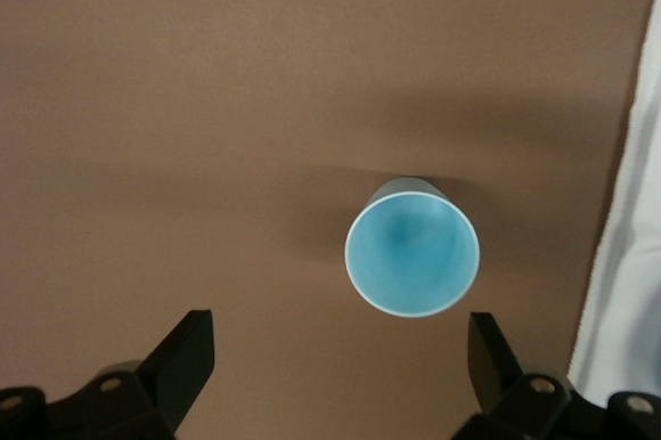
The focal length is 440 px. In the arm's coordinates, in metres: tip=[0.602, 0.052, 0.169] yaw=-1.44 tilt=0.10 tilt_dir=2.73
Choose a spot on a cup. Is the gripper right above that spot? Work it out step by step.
Cup: at (411, 246)
Where the gripper would land: (361, 239)
Offset right in the image ≈ 0.033 m
Offset up in the image ≈ -0.023 m
Image right, in the arm's axes = (cos(yaw), sin(yaw)) = (cos(-1.44), sin(-1.44)) = (0.130, -0.991)
Image up, in the arm's axes = (-sin(yaw), cos(yaw)) = (0.991, 0.130)
Move = offset right × image right + offset up × image up = 0.033 × (0.130, -0.991) + (-0.023) × (0.991, 0.130) = (-0.019, -0.036) m
Target = tip + move = (0.602, 0.052) + (-0.019, -0.036) = (0.583, 0.016) m
Length of the move = √((-0.019)² + (-0.036)²) = 0.041 m
Lined up (within 0.02 m)? 0.041 ≥ 0.02, so no
